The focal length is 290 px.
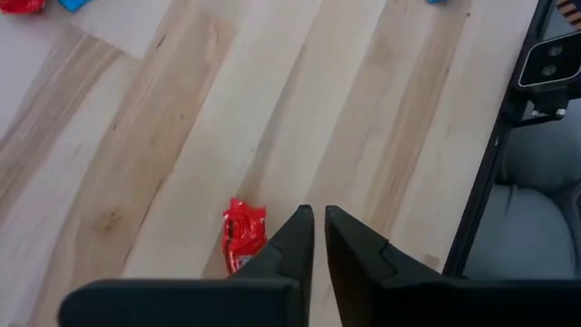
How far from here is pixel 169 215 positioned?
185 mm

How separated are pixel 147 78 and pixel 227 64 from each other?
0.050 meters

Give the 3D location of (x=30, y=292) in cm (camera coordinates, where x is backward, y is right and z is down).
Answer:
(-16.4, -14.7, 7.1)

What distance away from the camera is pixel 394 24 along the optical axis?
23.0 centimetres

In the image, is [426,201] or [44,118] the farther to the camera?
[426,201]

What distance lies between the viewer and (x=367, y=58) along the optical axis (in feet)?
0.733

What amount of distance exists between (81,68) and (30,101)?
3.2 centimetres

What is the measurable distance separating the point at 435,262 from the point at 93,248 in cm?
25.2

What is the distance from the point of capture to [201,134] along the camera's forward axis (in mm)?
189

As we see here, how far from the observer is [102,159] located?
17.3 cm

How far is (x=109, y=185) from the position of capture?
0.174 m

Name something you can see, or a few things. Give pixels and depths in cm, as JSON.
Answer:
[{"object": "table", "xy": [182, 136], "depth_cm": 18.6}]

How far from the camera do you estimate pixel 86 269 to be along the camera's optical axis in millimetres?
172

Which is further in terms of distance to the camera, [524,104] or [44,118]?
[524,104]

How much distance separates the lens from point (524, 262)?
1.541 ft

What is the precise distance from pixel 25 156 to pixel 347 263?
0.186 meters

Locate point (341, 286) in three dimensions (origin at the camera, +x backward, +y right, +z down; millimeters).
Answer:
(-82, 14, 34)

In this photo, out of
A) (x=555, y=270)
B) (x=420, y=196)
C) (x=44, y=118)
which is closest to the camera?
(x=44, y=118)
